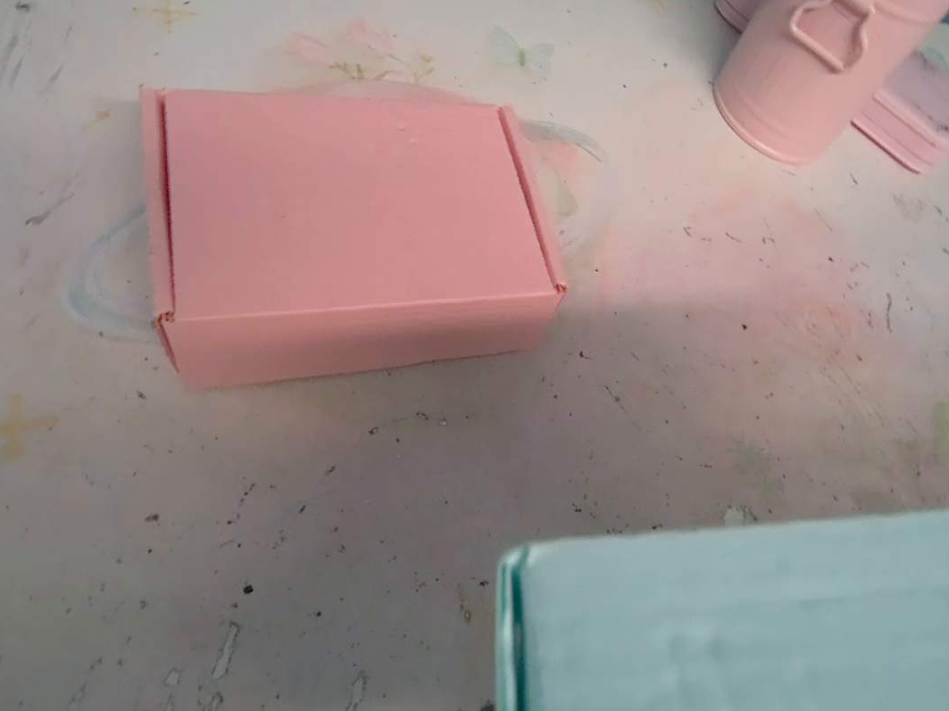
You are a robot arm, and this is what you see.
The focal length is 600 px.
Which way along the image's horizontal axis does the pink pencil cup at (846, 15) need to go to meet the pink box at (353, 238)? Reply with left or right.
left
To be placed on the pink box at (353, 238), does the pink pencil cup at (846, 15) have to go down or up in the frame?
down
Is the pink box at (353, 238) more than 30 centimetres wide from edge to edge?
no
